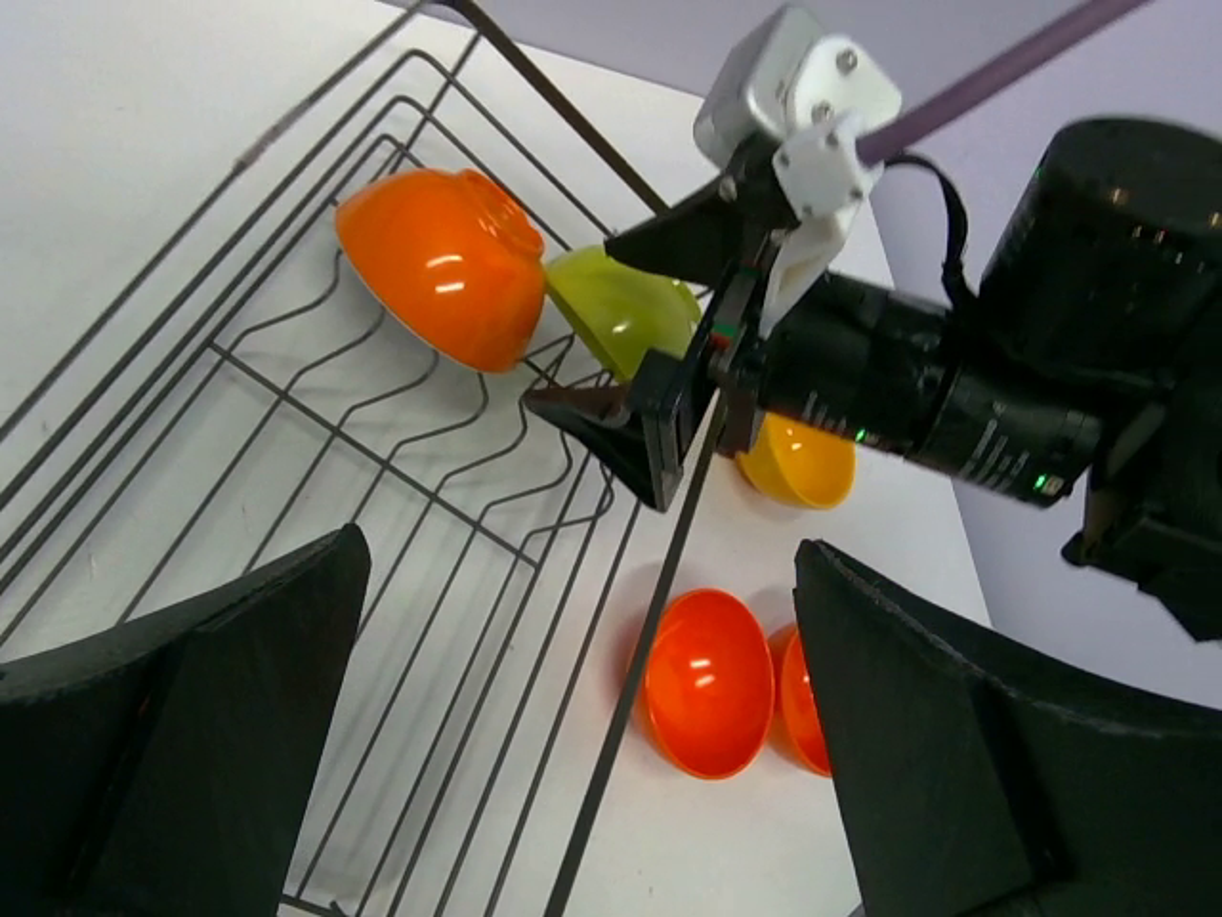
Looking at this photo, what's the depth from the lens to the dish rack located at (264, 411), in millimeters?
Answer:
Depth: 376 millimeters.
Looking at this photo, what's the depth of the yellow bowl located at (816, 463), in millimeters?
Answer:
Depth: 623 millimeters.
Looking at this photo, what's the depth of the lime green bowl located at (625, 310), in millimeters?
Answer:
Depth: 391 millimeters.
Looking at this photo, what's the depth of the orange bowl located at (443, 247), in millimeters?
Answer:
Depth: 340 millimeters.
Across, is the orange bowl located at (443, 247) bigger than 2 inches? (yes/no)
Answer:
yes
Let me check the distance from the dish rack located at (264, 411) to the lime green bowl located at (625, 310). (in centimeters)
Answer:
approx 19.1 centimeters
